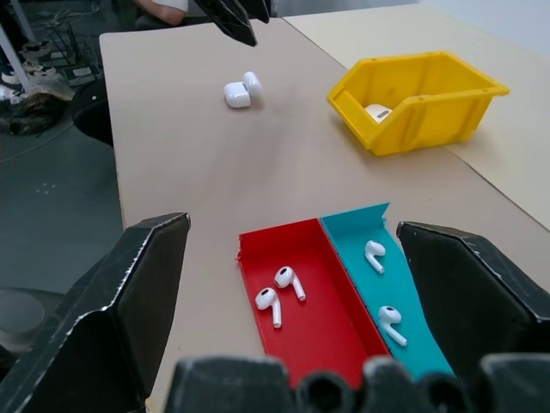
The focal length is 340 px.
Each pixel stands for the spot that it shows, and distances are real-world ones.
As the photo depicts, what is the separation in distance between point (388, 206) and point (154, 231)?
27.6 centimetres

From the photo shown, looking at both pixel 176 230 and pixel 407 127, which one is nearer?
pixel 176 230

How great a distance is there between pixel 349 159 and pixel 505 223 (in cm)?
17.1

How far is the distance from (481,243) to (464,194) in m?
0.330

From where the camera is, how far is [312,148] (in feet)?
1.369

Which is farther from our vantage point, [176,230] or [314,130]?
[314,130]

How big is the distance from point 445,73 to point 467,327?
474mm

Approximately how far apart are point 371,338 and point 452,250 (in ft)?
0.585

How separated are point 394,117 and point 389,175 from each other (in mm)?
63

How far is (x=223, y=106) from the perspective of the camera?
1.594ft

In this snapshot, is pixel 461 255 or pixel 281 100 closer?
pixel 461 255

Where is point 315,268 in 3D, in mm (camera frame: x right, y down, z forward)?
(38, 54, 290)

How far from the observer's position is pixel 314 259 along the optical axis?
29.6 cm

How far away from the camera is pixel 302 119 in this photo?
18.33 inches

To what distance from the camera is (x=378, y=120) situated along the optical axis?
1.403 ft

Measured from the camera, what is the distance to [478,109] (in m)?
0.395

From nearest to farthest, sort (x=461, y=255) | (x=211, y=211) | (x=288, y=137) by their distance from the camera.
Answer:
(x=461, y=255) < (x=211, y=211) < (x=288, y=137)

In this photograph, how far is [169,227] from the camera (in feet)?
0.269

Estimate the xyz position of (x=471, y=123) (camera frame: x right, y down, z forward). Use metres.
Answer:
(0.243, -0.099, 0.409)

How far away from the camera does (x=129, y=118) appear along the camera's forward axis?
0.460 meters

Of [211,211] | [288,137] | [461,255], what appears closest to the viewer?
[461,255]

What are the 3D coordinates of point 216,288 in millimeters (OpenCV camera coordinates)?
(-44, 68, 275)

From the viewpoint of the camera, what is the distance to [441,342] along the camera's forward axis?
8.0 cm
